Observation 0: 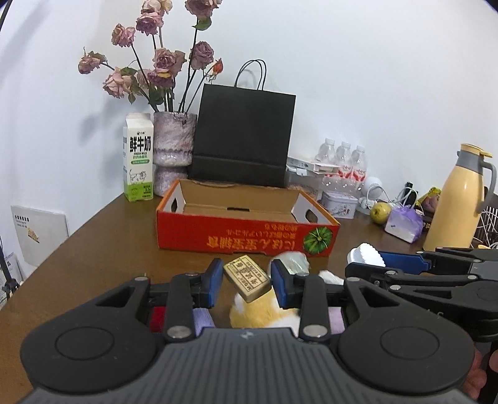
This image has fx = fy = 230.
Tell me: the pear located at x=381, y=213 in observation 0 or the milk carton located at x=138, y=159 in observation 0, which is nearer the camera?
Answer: Out of the pear located at x=381, y=213 in observation 0 and the milk carton located at x=138, y=159 in observation 0, closest to the camera is the milk carton.
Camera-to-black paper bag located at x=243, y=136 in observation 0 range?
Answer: As far as I can tell, the black paper bag located at x=243, y=136 in observation 0 is 594 millimeters from the camera.
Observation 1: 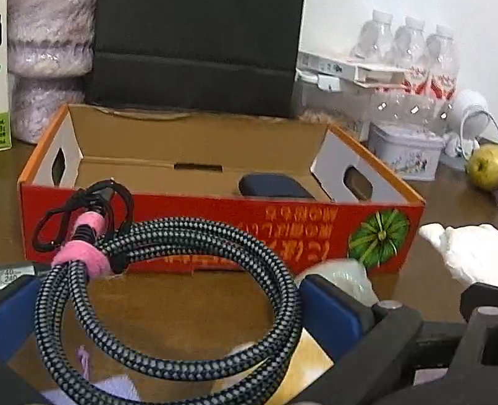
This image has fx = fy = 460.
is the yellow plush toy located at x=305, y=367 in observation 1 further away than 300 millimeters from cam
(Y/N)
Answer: N
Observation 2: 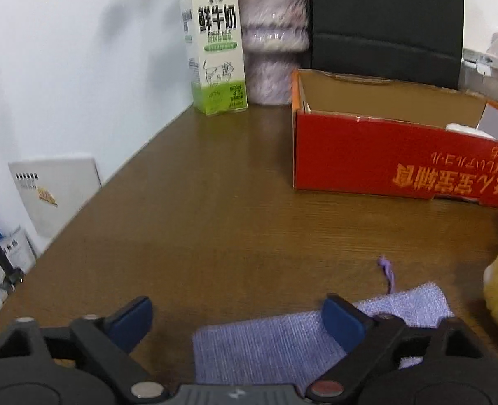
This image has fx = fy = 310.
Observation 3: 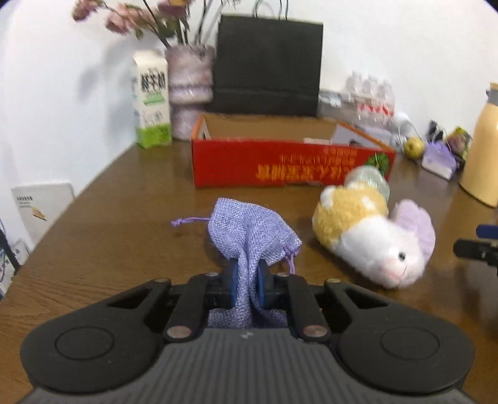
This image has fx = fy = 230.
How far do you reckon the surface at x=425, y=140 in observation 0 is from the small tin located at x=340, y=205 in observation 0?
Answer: The straight-line distance between the surface at x=425, y=140 in observation 0 and the small tin located at x=340, y=205 in observation 0 is 549 millimeters.
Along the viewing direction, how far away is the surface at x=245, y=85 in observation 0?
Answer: The surface at x=245, y=85 in observation 0 appears at a camera distance of 645 millimeters.
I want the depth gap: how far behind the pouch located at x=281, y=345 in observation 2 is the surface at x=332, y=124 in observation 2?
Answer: Seen from the camera, the surface at x=332, y=124 in observation 2 lies further off than the pouch located at x=281, y=345 in observation 2 by about 84 millimeters.
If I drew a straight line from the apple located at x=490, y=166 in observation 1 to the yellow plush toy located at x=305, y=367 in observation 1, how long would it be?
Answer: The apple located at x=490, y=166 in observation 1 and the yellow plush toy located at x=305, y=367 in observation 1 are 540 millimeters apart.
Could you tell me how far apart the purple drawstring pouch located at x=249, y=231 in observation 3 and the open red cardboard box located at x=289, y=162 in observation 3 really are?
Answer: The actual distance between the purple drawstring pouch located at x=249, y=231 in observation 3 and the open red cardboard box located at x=289, y=162 in observation 3 is close to 169 millimeters.
